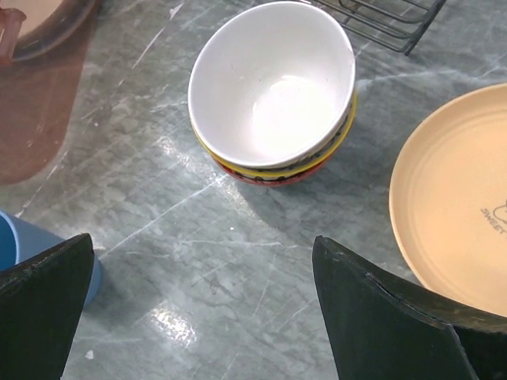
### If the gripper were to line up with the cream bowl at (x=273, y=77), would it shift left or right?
right

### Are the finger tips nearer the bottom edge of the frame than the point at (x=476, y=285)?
no

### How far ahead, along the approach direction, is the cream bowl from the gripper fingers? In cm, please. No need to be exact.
about 19 centimetres

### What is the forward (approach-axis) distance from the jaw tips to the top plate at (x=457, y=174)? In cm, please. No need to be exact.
about 14 centimetres

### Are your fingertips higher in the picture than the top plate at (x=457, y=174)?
no

